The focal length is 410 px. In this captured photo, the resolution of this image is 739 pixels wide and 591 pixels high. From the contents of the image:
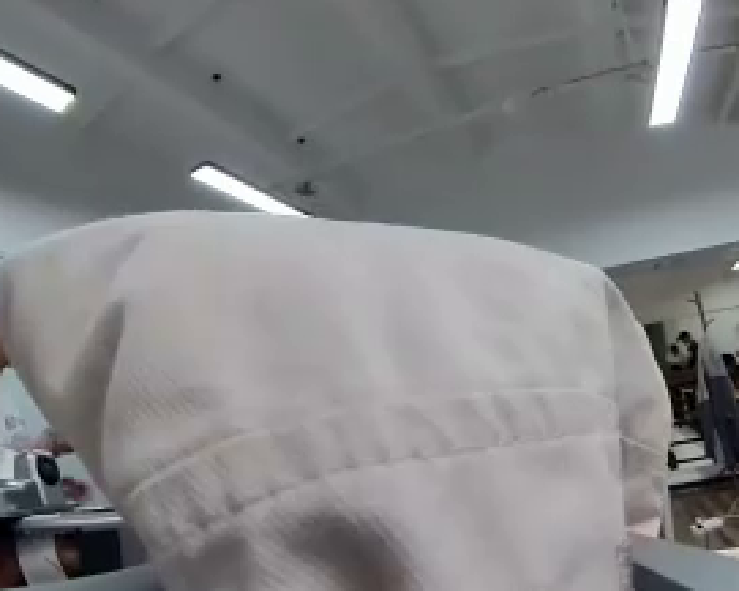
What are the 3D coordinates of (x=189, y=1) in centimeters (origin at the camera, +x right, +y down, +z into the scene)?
(-118.7, -181.4, 226.1)

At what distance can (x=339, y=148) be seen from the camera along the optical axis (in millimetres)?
3909

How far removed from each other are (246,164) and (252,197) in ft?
3.27

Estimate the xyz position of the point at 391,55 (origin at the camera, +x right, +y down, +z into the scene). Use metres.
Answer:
(0.107, -1.762, 2.812)

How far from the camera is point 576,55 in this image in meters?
2.66

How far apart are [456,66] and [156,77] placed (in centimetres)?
216.9

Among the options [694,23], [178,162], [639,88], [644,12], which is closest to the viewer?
[694,23]

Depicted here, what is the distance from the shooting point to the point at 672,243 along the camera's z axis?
294.5 centimetres

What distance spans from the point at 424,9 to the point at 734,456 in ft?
12.61

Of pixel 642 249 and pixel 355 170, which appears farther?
pixel 355 170

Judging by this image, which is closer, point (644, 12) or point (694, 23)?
point (694, 23)

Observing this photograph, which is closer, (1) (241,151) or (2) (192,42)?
(2) (192,42)

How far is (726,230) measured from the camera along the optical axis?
2.70 metres

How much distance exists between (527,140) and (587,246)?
49.42 inches

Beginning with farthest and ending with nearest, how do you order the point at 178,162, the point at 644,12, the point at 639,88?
the point at 178,162, the point at 639,88, the point at 644,12

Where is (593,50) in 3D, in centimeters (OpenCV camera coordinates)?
(161.4, -190.7, 256.6)

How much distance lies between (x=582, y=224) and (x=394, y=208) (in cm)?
201.9

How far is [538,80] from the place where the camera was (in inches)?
116.36

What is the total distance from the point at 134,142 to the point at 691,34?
404.8 centimetres

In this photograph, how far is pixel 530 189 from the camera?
12.220 feet

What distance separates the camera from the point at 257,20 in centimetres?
246.8

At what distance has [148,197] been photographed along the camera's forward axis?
3.65 m

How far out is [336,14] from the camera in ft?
8.08
